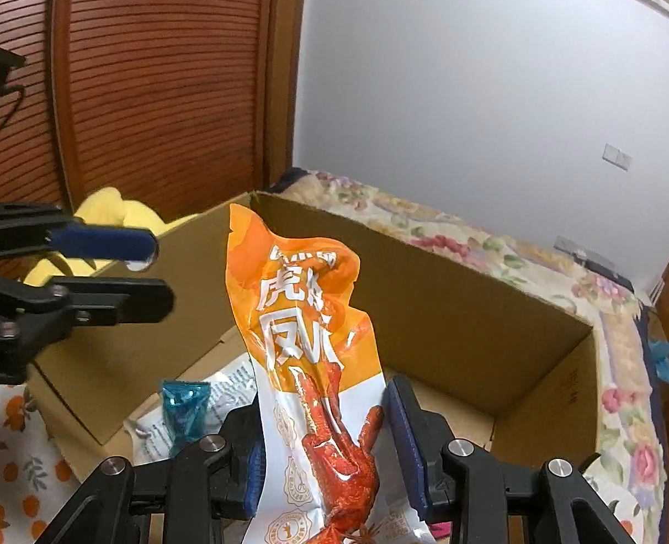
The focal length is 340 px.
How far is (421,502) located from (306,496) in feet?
0.116

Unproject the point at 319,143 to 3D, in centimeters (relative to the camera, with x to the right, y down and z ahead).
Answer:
(-9.7, -85.4, 215.5)

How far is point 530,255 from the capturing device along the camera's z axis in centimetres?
107.9

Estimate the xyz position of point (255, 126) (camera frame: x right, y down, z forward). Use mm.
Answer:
(-279, -521, 1118)

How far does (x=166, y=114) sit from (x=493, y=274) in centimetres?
106.3

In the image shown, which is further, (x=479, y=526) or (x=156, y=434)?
(x=156, y=434)

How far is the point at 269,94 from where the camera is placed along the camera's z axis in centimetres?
108.1

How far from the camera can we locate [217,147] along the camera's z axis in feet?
3.289

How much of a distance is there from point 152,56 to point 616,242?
225.5 cm

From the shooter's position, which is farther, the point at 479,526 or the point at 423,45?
the point at 423,45

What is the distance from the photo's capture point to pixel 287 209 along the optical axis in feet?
0.943

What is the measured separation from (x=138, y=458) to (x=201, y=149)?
0.952 metres

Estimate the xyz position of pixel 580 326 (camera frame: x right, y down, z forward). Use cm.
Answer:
(17.0, 3.5, 18.8)

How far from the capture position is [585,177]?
4.630ft

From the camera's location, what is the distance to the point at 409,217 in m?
1.206

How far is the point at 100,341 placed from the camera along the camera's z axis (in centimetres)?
19.6

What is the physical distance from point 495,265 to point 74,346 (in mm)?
1091

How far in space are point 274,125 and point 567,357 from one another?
1268 mm

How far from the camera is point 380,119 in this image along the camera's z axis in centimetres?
187.6

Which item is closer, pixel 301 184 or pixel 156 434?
pixel 156 434

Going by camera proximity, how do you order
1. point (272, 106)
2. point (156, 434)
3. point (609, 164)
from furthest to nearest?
point (609, 164) > point (272, 106) > point (156, 434)

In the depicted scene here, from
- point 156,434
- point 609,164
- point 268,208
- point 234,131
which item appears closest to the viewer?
point 156,434

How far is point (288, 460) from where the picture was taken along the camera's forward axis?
0.280ft
